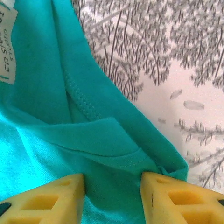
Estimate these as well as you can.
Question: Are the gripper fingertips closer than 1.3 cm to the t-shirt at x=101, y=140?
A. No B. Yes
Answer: A

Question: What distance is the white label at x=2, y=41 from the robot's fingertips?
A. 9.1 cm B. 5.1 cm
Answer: A

